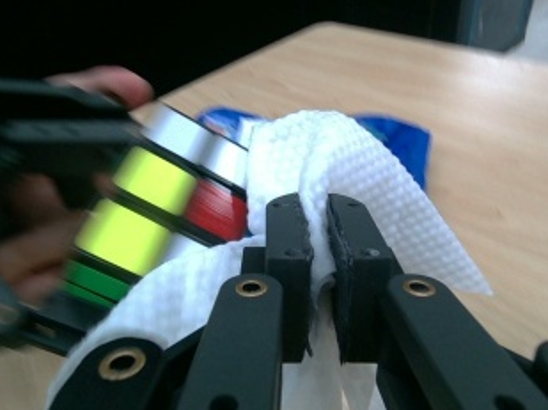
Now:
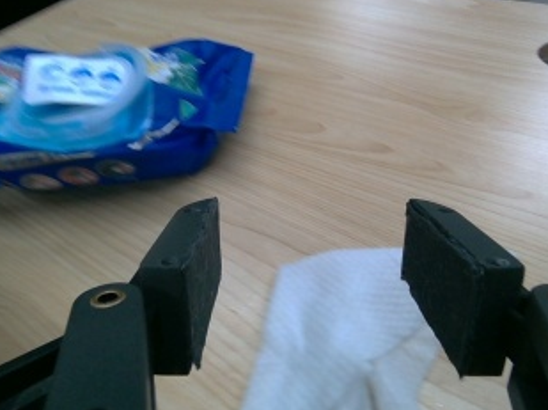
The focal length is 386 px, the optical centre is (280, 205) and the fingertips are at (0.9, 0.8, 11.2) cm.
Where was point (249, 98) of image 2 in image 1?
[428, 176]
